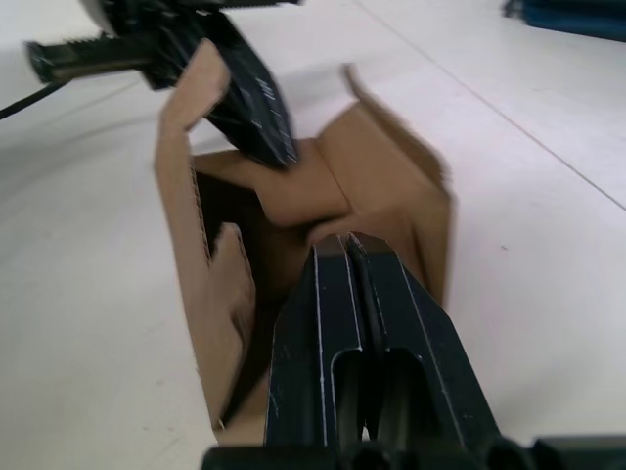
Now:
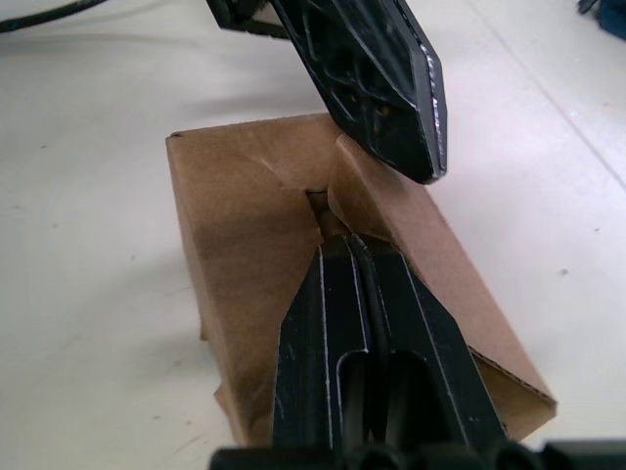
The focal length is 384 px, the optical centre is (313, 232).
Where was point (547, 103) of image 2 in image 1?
[479, 102]
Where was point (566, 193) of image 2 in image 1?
[502, 177]
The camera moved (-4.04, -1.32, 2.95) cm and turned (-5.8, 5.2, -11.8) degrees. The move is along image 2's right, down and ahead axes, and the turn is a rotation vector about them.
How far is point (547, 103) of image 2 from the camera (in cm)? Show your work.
Same point in image 1: (479, 102)
Lens distortion: small
With the camera's turn undone = (479, 102) rotated by (5.8, -5.2, 11.8) degrees = (471, 97)
Disparity in x = 471 - 547 = -76 px
Pixels from centre = 471 - 313 = 158 px
Depth = (focal length * move right - pixels from centre * move ahead) / disparity = (384 * (-4.04) - 158 * 2.95) / (-76) = (-1551.36 - 466.1) / (-76) = -2017.46 / (-76) = 26.5 cm
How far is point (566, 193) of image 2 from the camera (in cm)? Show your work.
Same point in image 1: (502, 177)
Lens distortion: small
With the camera's turn undone = (502, 177) rotated by (5.8, -5.2, 11.8) degrees = (474, 176)
Disparity in x = 474 - 566 = -92 px
Pixels from centre = 474 - 313 = 161 px
Depth = (focal length * move right - pixels from centre * move ahead) / disparity = (384 * (-4.04) - 161 * 2.95) / (-92) = (-1551.36 - 474.95) / (-92) = -2026.31 / (-92) = 22.0 cm
